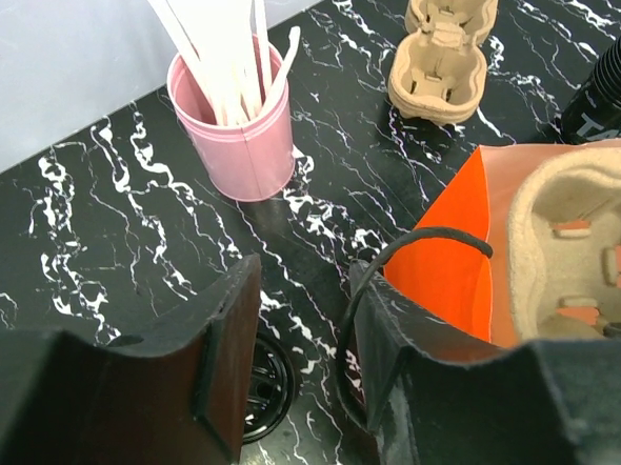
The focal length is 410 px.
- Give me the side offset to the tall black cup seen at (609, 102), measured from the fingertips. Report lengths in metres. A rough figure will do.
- 0.31 metres right, approximately.
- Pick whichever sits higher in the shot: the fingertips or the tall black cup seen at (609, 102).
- In the shot, the tall black cup seen at (609, 102) appears higher than the fingertips.
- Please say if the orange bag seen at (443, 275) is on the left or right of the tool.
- Right.
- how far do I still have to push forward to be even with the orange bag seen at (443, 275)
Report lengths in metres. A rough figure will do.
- Something like 0.04 metres.
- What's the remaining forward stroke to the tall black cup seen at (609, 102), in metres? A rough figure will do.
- 0.29 metres from the fingertips.
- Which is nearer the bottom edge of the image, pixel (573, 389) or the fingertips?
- Pixel (573, 389) is closer to the bottom edge than the fingertips.
